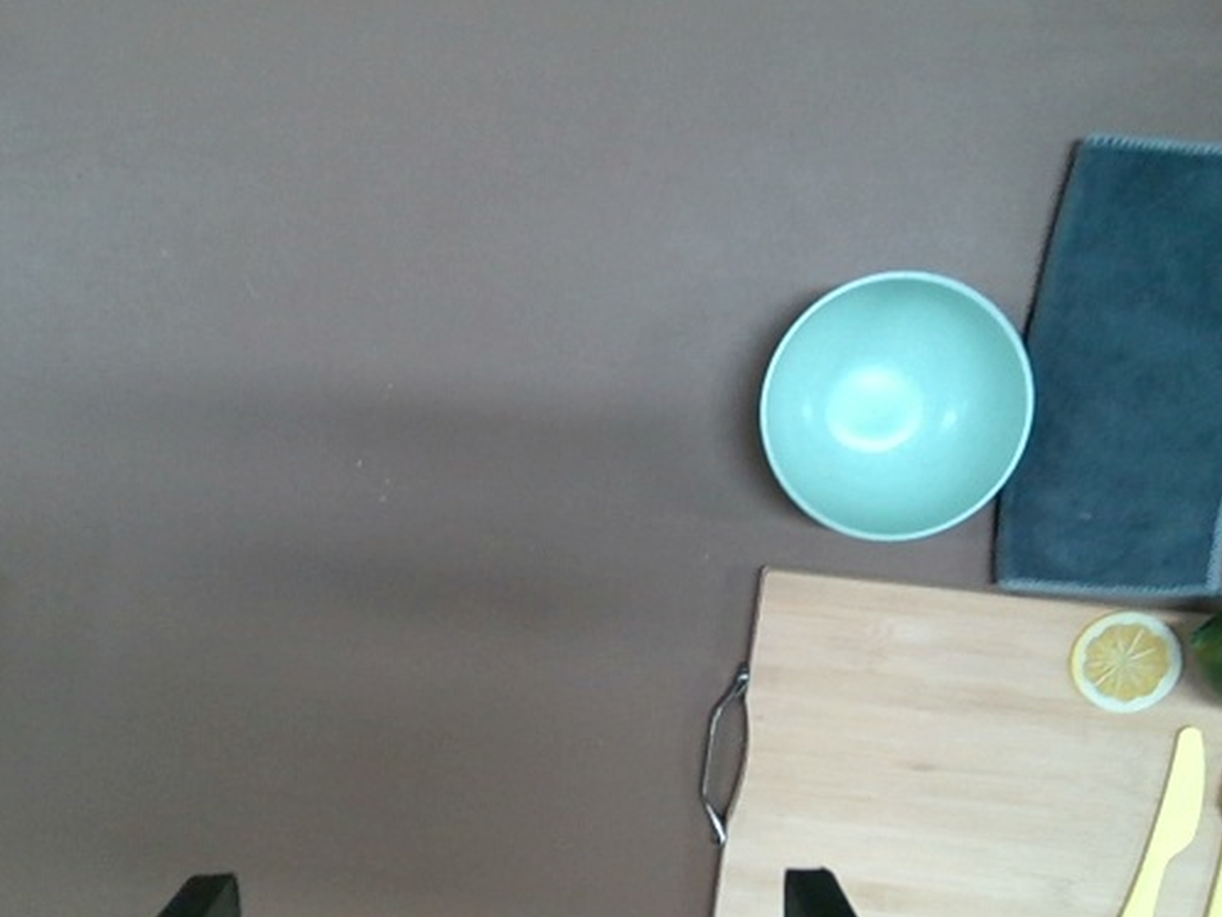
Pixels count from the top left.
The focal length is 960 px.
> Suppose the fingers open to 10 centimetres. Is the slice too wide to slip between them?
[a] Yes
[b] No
b
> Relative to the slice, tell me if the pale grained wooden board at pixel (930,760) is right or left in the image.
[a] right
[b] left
b
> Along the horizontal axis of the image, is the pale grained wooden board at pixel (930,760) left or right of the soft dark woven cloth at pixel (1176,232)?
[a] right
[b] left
b
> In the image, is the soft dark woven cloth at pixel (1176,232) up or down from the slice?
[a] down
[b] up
b
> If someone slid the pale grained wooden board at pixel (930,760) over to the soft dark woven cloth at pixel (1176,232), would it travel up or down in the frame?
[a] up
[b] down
a
